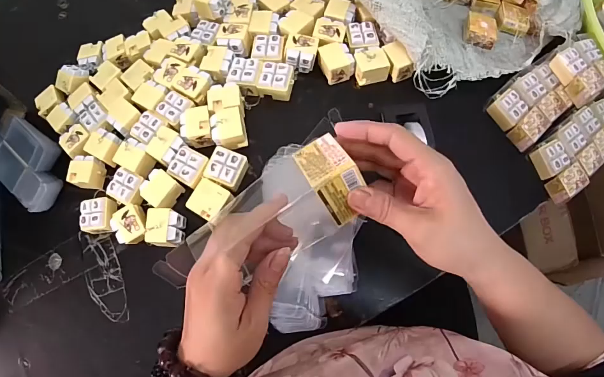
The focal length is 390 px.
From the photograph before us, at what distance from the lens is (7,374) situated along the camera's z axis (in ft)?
1.492

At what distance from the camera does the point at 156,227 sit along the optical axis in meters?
0.462

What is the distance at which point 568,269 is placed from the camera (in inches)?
30.93

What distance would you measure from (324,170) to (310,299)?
0.219 metres

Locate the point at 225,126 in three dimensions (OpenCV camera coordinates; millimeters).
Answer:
(-97, -81, 497)

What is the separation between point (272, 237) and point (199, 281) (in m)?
0.061

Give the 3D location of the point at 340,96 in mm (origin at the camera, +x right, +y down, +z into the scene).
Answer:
(58, -138, 574)

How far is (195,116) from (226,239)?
0.972 feet

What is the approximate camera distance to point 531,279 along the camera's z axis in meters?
0.265

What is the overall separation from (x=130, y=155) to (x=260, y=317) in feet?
1.099

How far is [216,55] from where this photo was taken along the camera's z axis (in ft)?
1.747

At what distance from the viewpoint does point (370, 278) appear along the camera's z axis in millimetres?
475

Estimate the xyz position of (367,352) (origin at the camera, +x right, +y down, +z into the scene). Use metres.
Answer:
(0.050, 0.119, 0.266)

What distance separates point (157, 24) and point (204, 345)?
1.704 feet

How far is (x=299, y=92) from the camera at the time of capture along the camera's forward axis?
22.20 inches

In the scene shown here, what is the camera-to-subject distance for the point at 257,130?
1.785ft

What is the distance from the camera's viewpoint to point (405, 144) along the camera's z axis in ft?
0.864
